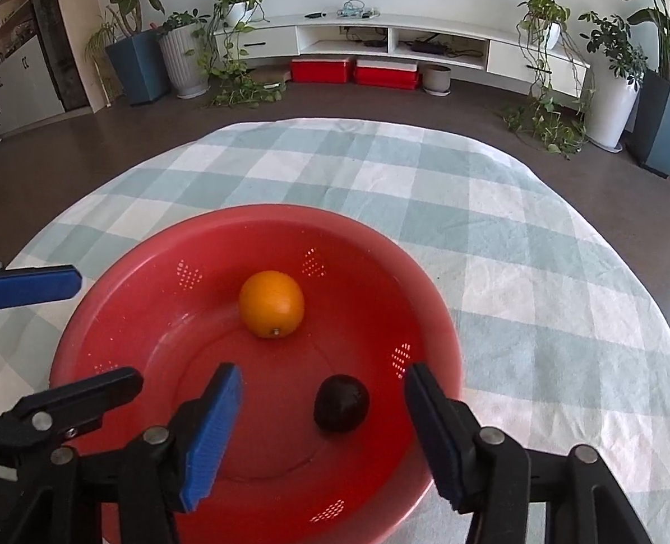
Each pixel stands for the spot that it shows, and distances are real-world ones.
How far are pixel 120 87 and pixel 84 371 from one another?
10.098ft

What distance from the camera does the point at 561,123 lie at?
1340 millimetres

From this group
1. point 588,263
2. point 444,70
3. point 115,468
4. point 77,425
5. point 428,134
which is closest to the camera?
point 115,468

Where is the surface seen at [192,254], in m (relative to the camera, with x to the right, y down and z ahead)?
(-0.088, -0.011, 0.199)

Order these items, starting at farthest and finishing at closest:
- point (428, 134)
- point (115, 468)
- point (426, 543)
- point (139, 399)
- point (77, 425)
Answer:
point (428, 134) → point (139, 399) → point (426, 543) → point (77, 425) → point (115, 468)

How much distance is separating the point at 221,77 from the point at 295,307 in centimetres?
205.4

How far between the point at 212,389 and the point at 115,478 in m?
0.043

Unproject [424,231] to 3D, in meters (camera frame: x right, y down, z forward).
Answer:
(0.070, -0.032, 0.264)

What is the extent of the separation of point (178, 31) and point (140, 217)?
2000 millimetres

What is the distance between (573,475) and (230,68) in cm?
214.4

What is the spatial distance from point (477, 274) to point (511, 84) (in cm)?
204.6

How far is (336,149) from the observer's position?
1.157 ft

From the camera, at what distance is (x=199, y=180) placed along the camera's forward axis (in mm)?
329

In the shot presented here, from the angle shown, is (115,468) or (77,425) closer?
(115,468)

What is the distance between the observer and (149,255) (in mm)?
185

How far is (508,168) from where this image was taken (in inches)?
12.94

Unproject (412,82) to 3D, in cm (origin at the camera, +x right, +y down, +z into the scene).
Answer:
(43.6, -104.4, 165.8)

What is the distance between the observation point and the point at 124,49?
1.611 m

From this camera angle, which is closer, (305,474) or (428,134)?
(305,474)

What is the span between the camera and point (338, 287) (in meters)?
0.198

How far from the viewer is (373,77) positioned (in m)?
1.703

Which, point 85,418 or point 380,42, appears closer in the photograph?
point 85,418

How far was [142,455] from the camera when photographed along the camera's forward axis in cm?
6.3
